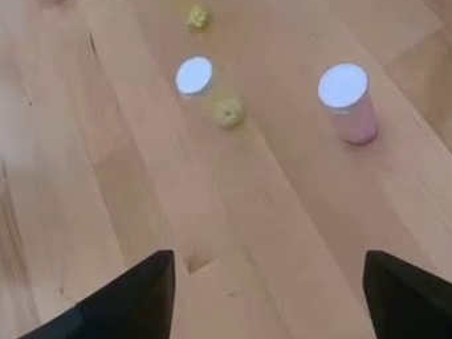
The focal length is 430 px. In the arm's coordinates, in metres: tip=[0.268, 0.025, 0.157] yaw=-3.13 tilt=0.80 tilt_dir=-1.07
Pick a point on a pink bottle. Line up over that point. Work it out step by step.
Pink bottle: at (343, 84)
Going straight down, the gripper lands at: (371, 309)
Offset right in the picture: about 0.006 m (measured parallel to the ground, though from here the point appears left of the landing spot)
Offset up in the picture: about 0.114 m
Picture right, in the arm's axes = (cos(yaw), sin(yaw)) = (cos(-3.13), sin(-3.13)) = (-1.000, -0.012)
Picture up, in the arm's axes = (-sin(yaw), cos(yaw)) = (0.012, -1.000)
Move = offset right * picture right + offset up * picture up = 0.006 * (-1.000, -0.012) + 0.114 * (0.012, -1.000) = (-0.005, -0.114) m
Target = tip + move = (0.268, 0.025) + (-0.005, -0.114) = (0.263, -0.089) m
Distance to move = sqrt((-0.005)^2 + (-0.114)^2) = 0.114 m
Already lined up (within 0.02 m)? 0.114 >= 0.02, so no
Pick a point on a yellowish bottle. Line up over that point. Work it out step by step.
Yellowish bottle: at (199, 86)
Going straight down, the gripper lands at: (371, 309)
Offset right in the picture: about -0.081 m
Offset up in the picture: about 0.135 m
Picture right, in the arm's axes = (cos(yaw), sin(yaw)) = (cos(-3.13), sin(-3.13)) = (-1.000, -0.012)
Picture up, in the arm's axes = (-sin(yaw), cos(yaw)) = (0.012, -1.000)
Move = offset right * picture right + offset up * picture up = -0.081 * (-1.000, -0.012) + 0.135 * (0.012, -1.000) = (0.083, -0.134) m
Target = tip + move = (0.268, 0.025) + (0.083, -0.134) = (0.351, -0.109) m
Distance to move = sqrt(0.083^2 + (-0.134)^2) = 0.158 m
Already lined up (within 0.02 m)? 0.158 >= 0.02, so no
